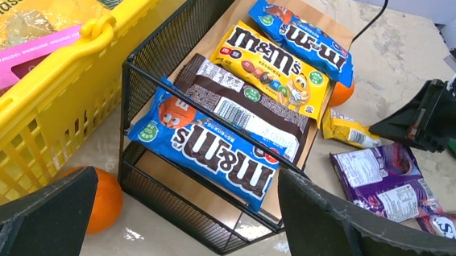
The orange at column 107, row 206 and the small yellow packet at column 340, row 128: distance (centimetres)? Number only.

38.5

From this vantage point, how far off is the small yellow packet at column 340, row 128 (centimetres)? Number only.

51.8

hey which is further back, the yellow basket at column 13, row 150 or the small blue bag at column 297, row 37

small blue bag

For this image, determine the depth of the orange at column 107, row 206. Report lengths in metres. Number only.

0.334

